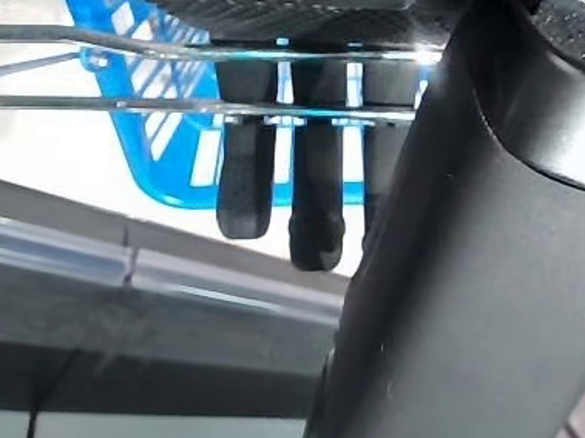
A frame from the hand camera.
Give me the depth of the surface at [221, 258]. Reply in plain English. Somewhere near 0.863 metres.
Could you figure out which of the surface at [502, 292] and the surface at [13, 384] is farther away? Reply in plain English. the surface at [13, 384]
Can you tell how far the surface at [503, 173] is from the camera? Reply in plain English. I'd estimate 0.060 metres.
Judging by depth only, is the surface at [176, 275] nearer to the viewer than the surface at [499, 390]? (Y/N) N
Say the depth of the surface at [493, 90]. Reply in plain English. Depth: 0.059 metres.
Distance of the surface at [221, 258] relative to the surface at [13, 384]? Reply in plain English. Somewhere around 0.330 metres.
What is the direct line distance between the surface at [502, 292] and the surface at [499, 390]? Reply in plain English. My estimate is 0.017 metres.
dist the surface at [503, 173] to the surface at [176, 275]? Reply in plain English. I'd say 0.755 metres.
